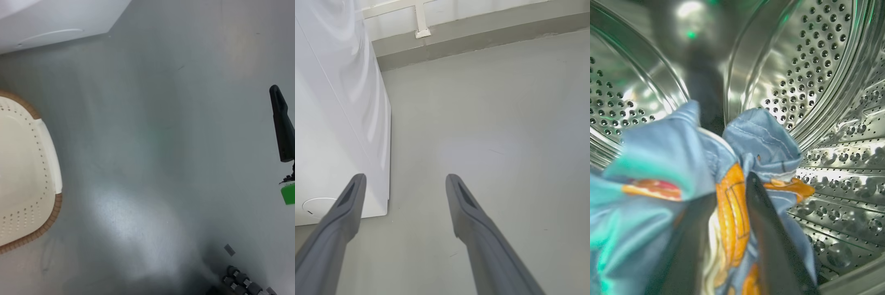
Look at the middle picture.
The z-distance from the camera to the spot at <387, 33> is 0.885m.
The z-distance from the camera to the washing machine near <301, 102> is 0.184m.
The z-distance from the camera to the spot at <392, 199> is 0.447m.
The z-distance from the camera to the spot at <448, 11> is 0.905m.
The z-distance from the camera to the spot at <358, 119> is 0.308m.
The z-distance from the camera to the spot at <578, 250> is 0.363m.
